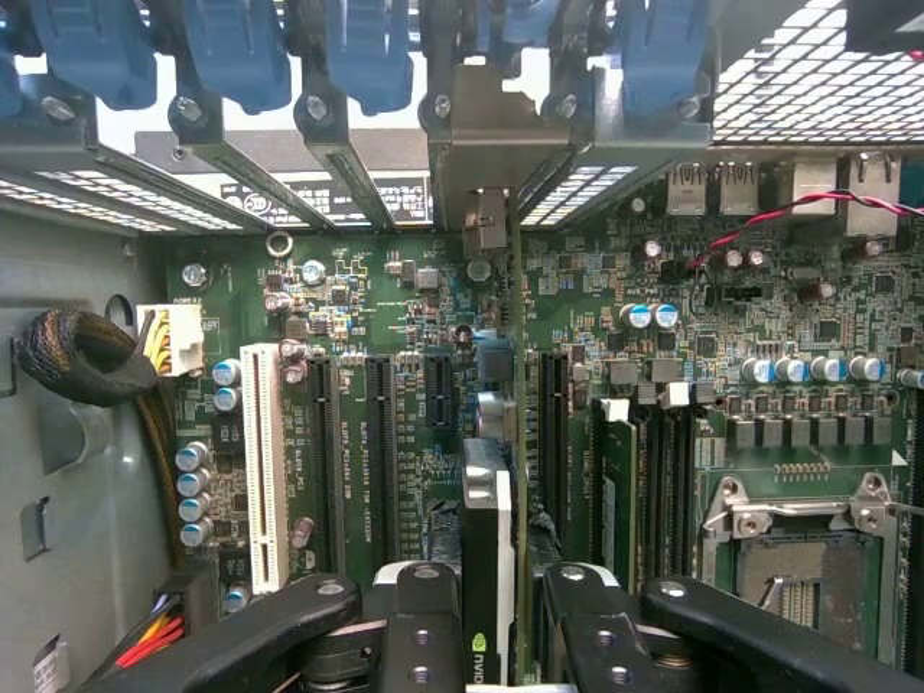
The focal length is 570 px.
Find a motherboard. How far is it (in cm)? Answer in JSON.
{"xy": [363, 289], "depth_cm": 20.2}
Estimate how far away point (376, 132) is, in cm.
20.2
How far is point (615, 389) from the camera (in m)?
0.208
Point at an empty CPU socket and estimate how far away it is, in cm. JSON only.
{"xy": [809, 549], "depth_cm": 21.3}
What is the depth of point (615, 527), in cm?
19.3
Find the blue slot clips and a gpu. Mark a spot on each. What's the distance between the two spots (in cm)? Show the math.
Blue slot clips: pixel (231, 51), depth ≈ 7.8 cm
Gpu: pixel (490, 526), depth ≈ 13.4 cm
Offset in the image plane ≈ 9.1 cm
Depth offset = 13.4 - 7.8 = 5.6 cm
Total distance = √(offset in the image plane² + depth offset²) = √(9.1² + 5.6²) = 10.7 cm
